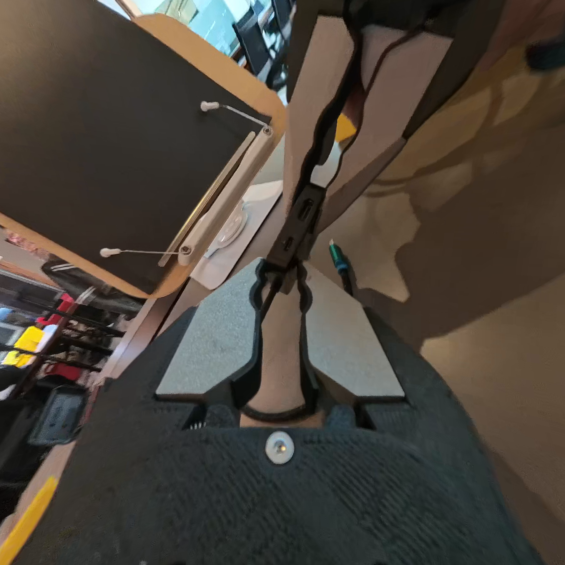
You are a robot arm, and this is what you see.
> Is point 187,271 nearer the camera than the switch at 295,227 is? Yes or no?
no
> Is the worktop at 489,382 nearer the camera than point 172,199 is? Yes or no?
yes
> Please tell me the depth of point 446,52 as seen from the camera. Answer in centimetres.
~10.5 centimetres
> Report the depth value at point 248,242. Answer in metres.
~0.386 metres
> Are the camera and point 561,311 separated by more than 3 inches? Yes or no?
yes
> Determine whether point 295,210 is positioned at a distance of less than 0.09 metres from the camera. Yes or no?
no
